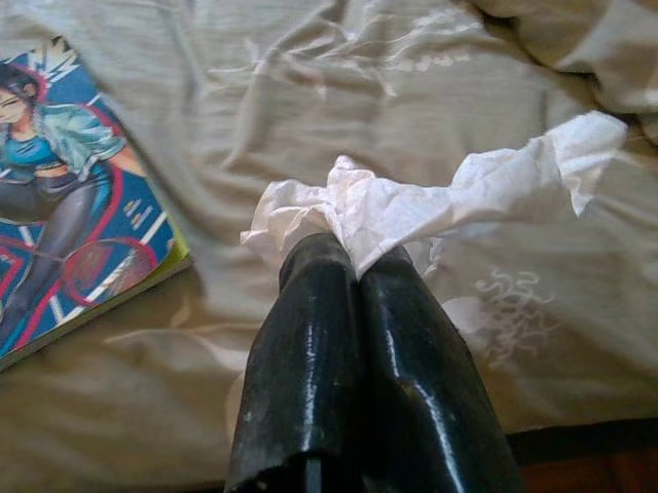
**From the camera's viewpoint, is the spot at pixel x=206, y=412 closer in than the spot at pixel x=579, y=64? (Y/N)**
Y.

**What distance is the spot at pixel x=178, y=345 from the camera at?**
The spot at pixel x=178, y=345 has a depth from the camera of 0.222 m.

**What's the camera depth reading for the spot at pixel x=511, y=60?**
In this image, the depth of the spot at pixel x=511, y=60 is roughly 0.337 m.

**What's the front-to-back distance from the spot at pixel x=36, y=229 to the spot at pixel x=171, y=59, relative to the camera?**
How much farther the spot at pixel x=171, y=59 is than the spot at pixel x=36, y=229 from the camera: 0.082 m.

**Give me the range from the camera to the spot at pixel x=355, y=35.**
The estimated depth of the spot at pixel x=355, y=35 from the camera is 0.337 m.

